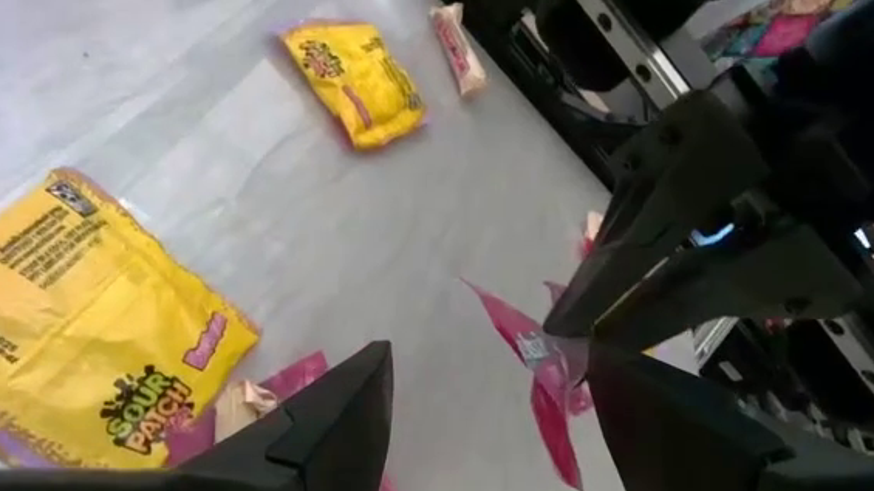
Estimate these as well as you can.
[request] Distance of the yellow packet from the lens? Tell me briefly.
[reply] 14.2 cm, roughly.
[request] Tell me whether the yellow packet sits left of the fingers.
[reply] Yep.
